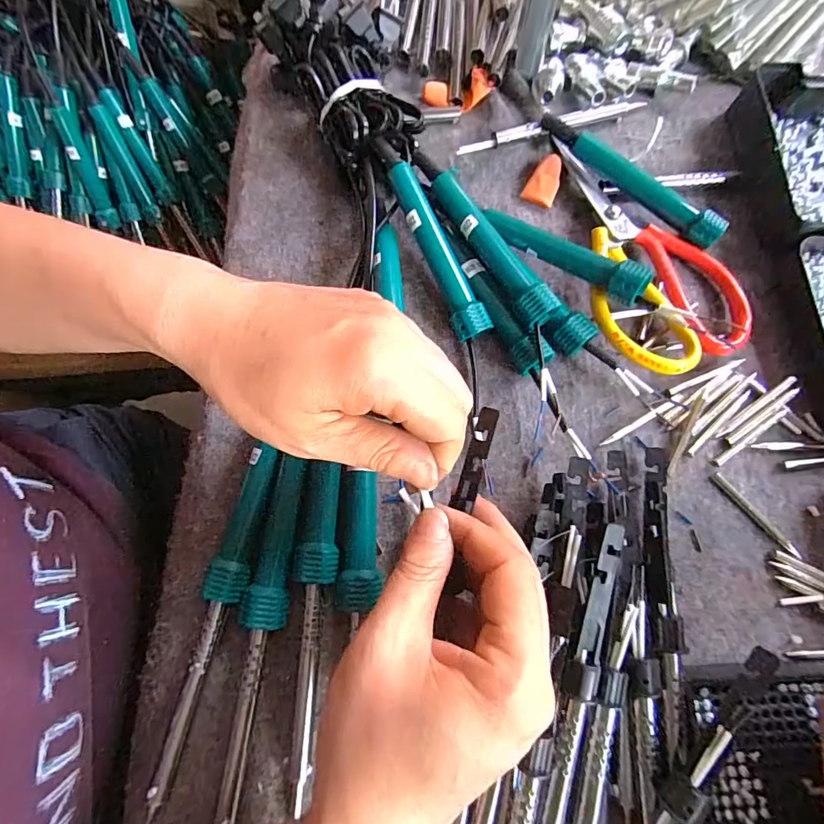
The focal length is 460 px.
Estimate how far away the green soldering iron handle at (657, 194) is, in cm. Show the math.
Edge pixels: (571, 145), (720, 238)
Physical span: about 12.5 cm
Span in the image = sqrt((720 - 571)^2 + (238 - 145)^2) = 176 px
Depth = focal length * physical span / span in the image = 460 * 12.5 / 176 = 32.7 cm
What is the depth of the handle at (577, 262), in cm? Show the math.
Edge pixels: (484, 209), (645, 290)
Physical span: about 11.8 cm
Span in the image = sqrt((645 - 484)^2 + (290 - 209)^2) = 180 px
Depth = focal length * physical span / span in the image = 460 * 11.8 / 180 = 30.2 cm
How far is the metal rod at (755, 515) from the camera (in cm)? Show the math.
Edge pixels: (711, 473), (800, 559)
Physical span: about 7.5 cm
Span in the image = sqrt((800 - 711)^2 + (559 - 473)^2) = 124 px
Depth = focal length * physical span / span in the image = 460 * 7.5 / 124 = 27.8 cm
